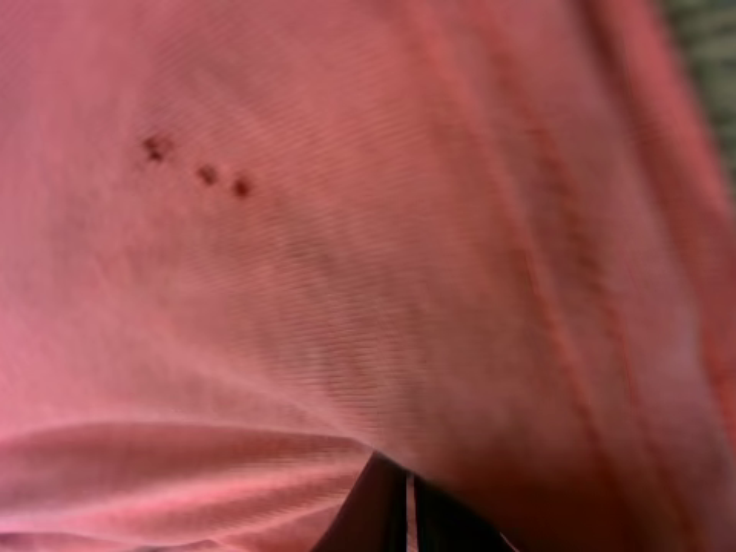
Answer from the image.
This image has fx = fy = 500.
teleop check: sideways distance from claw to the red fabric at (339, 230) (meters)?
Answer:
0.013 meters to the left.
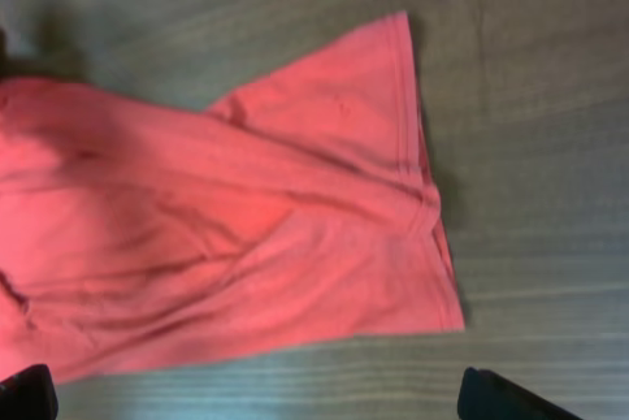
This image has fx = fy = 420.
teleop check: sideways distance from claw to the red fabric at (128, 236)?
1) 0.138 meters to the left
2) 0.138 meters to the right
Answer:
1)
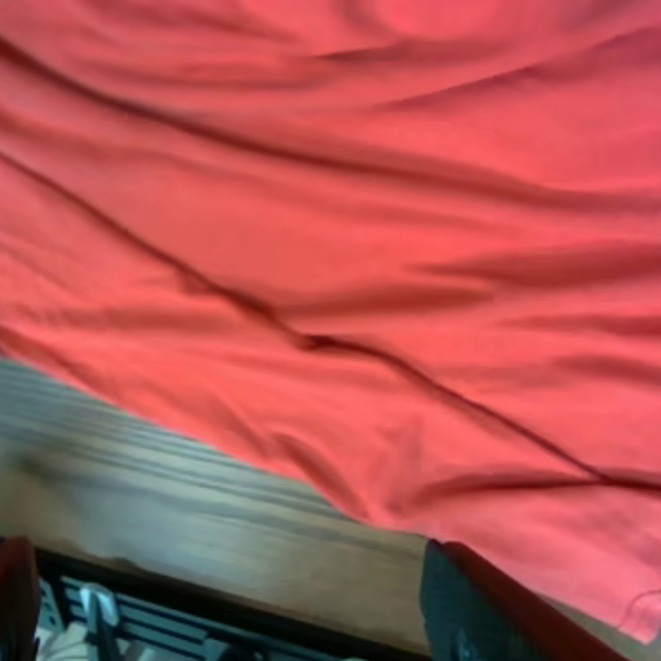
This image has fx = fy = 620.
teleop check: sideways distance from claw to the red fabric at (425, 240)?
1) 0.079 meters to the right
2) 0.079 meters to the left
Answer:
1)
